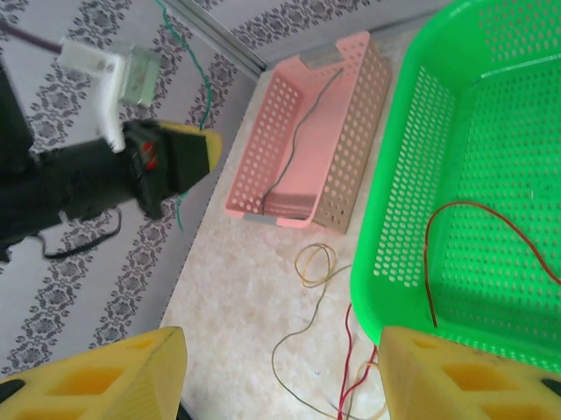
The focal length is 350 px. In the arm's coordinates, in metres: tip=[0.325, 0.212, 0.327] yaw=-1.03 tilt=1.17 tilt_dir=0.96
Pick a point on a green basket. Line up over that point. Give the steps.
Green basket: pixel (394, 175)
Going straight down, the gripper lands at: (539, 395)
Gap right in the picture ≈ -0.044 m
Gap up in the picture ≈ 0.204 m
Picture right, in the arm's axes = (cos(yaw), sin(yaw)) = (cos(-1.03), sin(-1.03)) = (0.515, -0.857)
Picture up, in the arm's axes = (-sin(yaw), cos(yaw)) = (0.857, 0.515)
Move = gap right × picture right + gap up × picture up = -0.044 × (0.515, -0.857) + 0.204 × (0.857, 0.515) = (0.152, 0.143) m
Goal = tip + move = (0.325, 0.212) + (0.152, 0.143) = (0.477, 0.355) m
Distance to move = √(0.152² + 0.143²) = 0.209 m
Lined up already (within 0.02 m)? 0.209 ≥ 0.02, so no
